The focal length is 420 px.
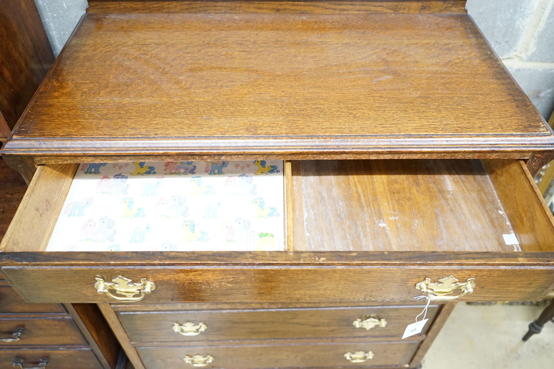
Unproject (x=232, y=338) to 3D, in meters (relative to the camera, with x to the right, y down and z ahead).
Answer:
(-0.11, 0.37, 1.01)

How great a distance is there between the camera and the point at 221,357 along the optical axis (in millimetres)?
1095

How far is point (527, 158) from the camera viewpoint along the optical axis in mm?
797

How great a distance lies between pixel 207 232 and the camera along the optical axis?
87cm

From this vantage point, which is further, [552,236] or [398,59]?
[398,59]

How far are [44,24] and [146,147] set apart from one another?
0.63 m

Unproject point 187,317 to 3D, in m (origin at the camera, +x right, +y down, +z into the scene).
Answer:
(-0.20, 0.30, 0.93)

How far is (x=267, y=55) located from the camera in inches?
36.0

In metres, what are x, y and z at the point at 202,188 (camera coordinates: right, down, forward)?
(-0.17, 0.01, 0.95)

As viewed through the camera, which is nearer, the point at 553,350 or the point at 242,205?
the point at 242,205

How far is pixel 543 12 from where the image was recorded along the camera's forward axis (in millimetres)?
1101

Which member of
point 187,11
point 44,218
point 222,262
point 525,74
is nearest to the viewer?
point 222,262

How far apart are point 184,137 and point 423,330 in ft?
2.43

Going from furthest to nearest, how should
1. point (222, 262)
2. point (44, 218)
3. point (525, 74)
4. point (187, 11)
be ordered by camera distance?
1. point (525, 74)
2. point (187, 11)
3. point (44, 218)
4. point (222, 262)

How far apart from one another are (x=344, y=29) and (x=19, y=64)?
741 millimetres

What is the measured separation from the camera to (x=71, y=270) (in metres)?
0.68

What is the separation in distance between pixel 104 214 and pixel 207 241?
232mm

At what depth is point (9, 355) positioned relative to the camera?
1115mm

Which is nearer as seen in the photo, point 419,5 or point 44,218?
point 44,218

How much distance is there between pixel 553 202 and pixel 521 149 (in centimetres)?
85

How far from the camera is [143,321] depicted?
937 mm

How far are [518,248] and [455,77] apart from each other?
0.38 meters

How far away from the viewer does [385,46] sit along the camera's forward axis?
946mm
